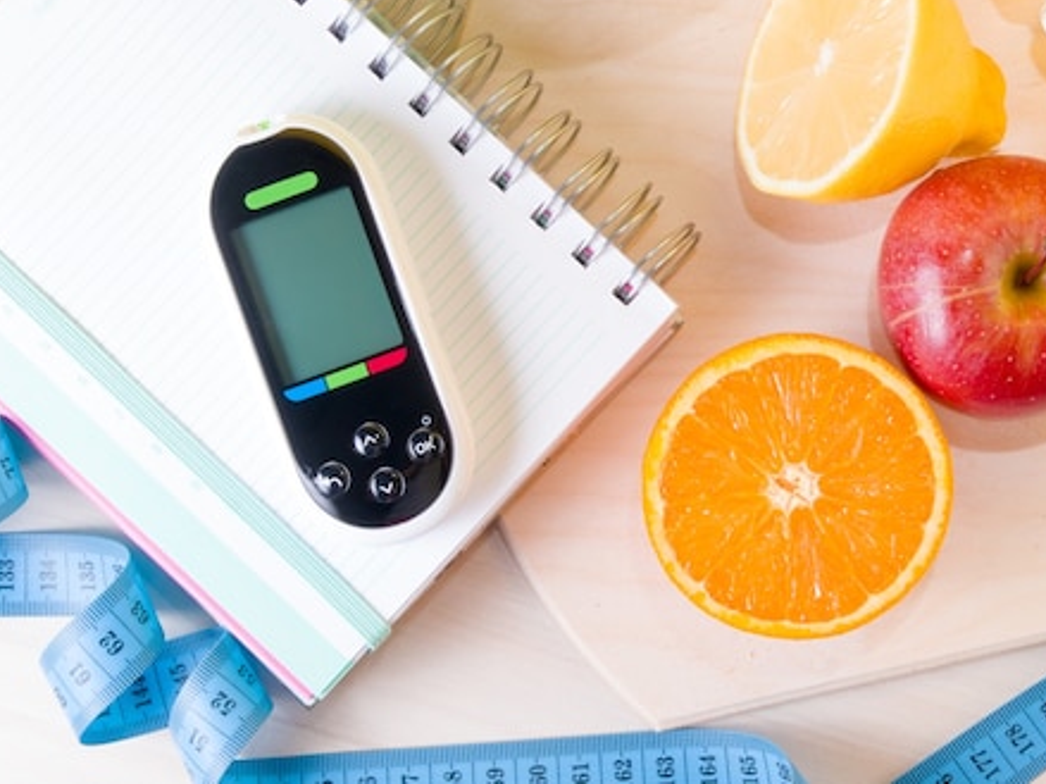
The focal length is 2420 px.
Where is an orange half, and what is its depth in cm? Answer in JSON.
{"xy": [797, 487], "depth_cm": 54.9}
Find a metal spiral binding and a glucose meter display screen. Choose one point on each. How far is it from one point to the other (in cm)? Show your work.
Metal spiral binding: pixel (425, 41), depth ≈ 57.4 cm
Glucose meter display screen: pixel (318, 284), depth ≈ 54.8 cm
Offset in the image plane ≈ 6.2 cm
Depth offset = 57.4 - 54.8 = 2.6 cm
Straight-line distance = √(offset in the image plane² + depth offset²) = √(6.2² + 2.6²) = 6.7 cm
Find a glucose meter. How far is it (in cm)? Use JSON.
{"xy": [341, 322], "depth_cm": 54.8}
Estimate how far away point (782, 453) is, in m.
0.55
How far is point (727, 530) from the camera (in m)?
0.55
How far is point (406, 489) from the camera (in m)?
0.55
